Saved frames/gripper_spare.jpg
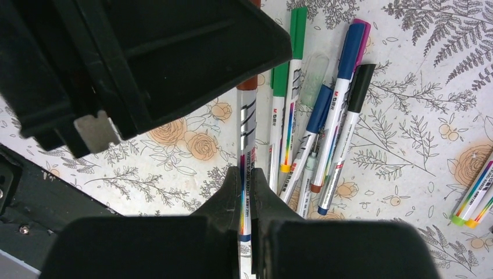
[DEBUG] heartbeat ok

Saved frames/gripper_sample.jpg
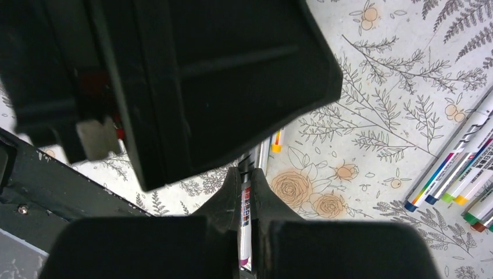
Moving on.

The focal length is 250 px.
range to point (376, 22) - 19.6 cm
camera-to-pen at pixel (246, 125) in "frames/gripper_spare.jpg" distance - 13.0 cm
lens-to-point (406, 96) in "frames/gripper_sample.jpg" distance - 21.0 cm
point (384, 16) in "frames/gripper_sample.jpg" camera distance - 19.4 cm
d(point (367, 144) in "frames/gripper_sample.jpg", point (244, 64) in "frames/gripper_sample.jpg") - 18.9 cm
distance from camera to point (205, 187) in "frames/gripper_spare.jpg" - 25.2 cm
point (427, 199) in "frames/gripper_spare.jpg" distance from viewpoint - 23.3 cm
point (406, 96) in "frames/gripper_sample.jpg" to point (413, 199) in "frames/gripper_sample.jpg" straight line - 9.4 cm
